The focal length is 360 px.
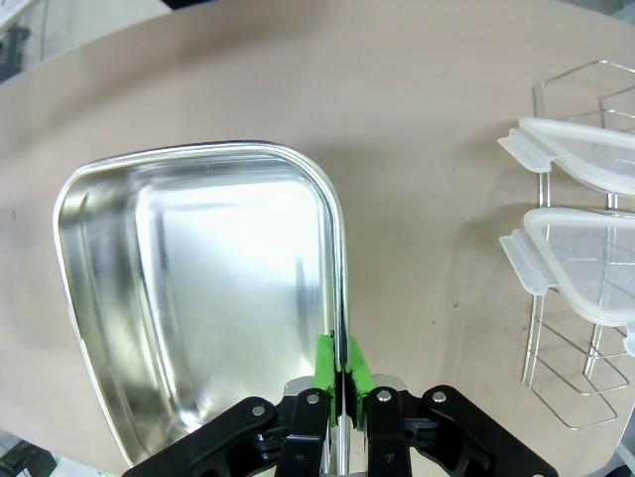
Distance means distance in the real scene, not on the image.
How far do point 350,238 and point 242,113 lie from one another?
14.7 centimetres

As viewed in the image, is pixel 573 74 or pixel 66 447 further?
pixel 66 447

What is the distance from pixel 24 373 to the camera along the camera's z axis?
0.49m

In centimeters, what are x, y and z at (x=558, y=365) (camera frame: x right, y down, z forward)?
(24.1, 11.2, 28.2)

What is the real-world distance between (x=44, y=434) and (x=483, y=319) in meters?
0.80

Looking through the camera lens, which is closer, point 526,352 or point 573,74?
point 573,74

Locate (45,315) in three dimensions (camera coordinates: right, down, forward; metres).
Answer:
(-0.396, 0.097, 0.433)

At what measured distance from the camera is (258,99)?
11.81 inches

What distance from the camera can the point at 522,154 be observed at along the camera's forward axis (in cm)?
24.4

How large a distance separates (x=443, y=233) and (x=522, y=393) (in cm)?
18.4

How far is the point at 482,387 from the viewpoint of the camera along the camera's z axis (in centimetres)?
30.5

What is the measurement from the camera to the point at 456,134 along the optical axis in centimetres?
26.9

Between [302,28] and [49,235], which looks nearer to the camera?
[302,28]

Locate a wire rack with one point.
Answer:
(570, 388)

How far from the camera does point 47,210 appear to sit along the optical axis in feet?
1.28

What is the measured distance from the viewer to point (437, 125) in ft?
0.89

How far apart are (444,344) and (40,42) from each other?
7.379 ft

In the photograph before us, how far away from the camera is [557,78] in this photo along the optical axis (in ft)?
0.77
